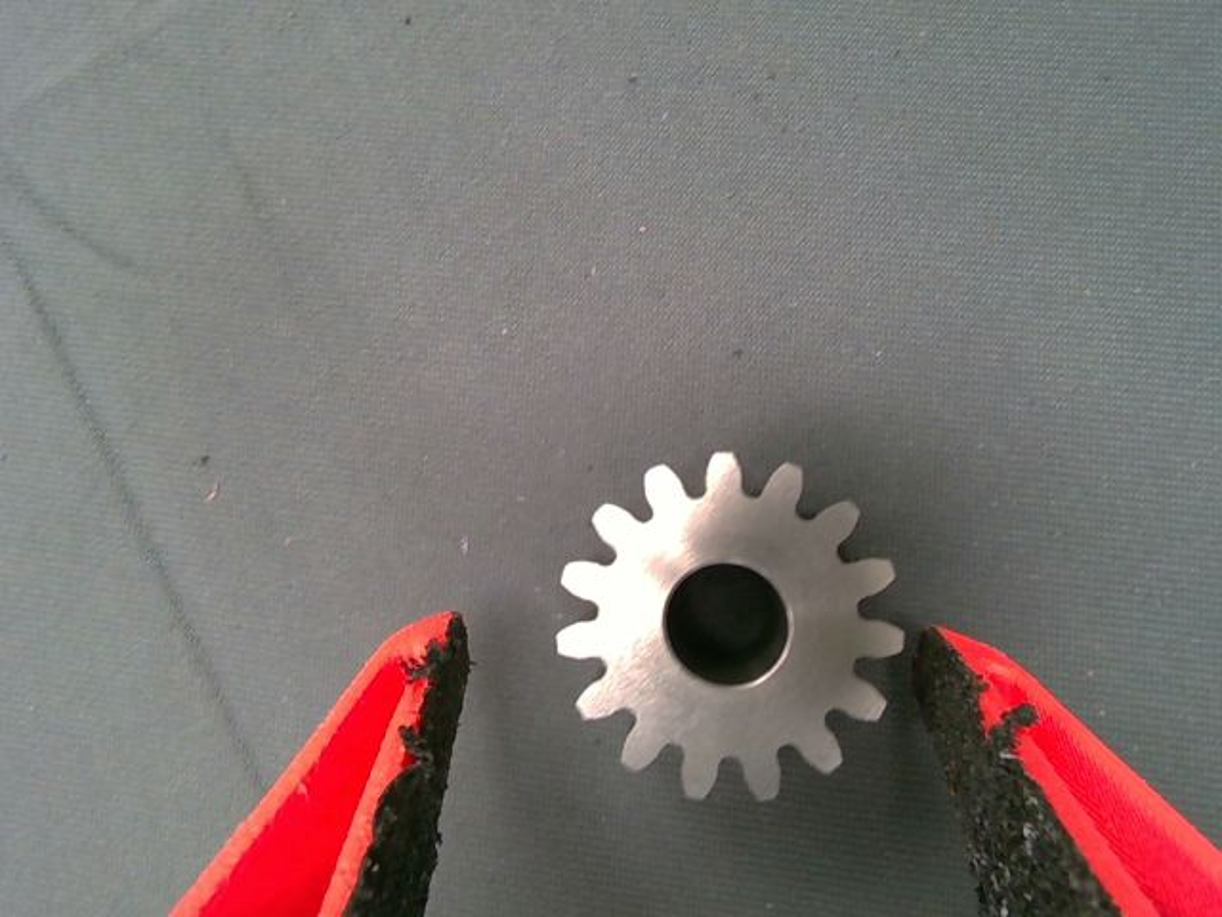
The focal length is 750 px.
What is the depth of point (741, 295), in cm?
11.6
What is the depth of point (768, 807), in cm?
10.6
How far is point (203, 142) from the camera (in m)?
0.13
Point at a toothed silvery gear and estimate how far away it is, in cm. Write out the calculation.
Location: (739, 707)
Endpoints: (571, 625), (892, 625)
Apparent span = 892 - 571 = 321 px
True span ≈ 4.5 cm
Distance from the camera = focal length · true span / apparent span = 750 · 4.5 / 321 = 10.5 cm
